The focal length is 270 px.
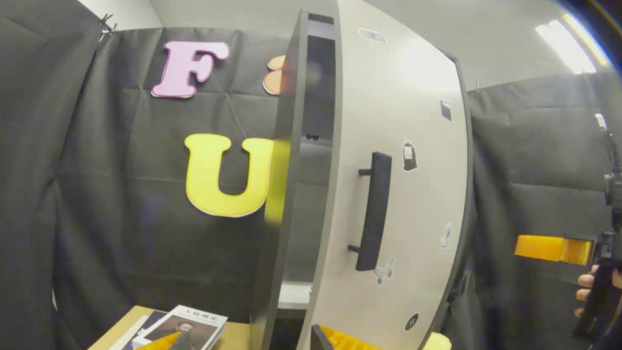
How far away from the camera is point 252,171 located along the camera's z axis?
92.8 cm

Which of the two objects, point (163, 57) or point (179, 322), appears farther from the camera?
point (163, 57)

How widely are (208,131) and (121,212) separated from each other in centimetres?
49.2

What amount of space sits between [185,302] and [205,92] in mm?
960

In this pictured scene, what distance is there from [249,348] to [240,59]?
1.281 meters

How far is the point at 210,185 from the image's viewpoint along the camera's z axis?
890 millimetres

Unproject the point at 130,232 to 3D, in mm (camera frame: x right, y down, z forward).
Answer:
(-652, 228, 786)

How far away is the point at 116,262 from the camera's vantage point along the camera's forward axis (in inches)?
29.51

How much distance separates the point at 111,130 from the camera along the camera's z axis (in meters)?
0.823

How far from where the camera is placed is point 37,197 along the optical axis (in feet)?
1.803

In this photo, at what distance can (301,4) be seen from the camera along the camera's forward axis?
5.022ft

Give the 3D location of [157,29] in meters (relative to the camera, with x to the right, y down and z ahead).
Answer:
(-0.689, -0.869, 0.987)

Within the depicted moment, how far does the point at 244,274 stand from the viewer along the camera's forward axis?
0.879 metres

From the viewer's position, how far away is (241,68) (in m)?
1.062

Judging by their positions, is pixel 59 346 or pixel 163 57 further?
pixel 163 57

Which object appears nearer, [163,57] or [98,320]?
[98,320]

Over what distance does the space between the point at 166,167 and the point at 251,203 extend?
358 millimetres

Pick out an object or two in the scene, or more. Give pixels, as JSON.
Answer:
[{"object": "cabinet door", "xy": [400, 217]}]
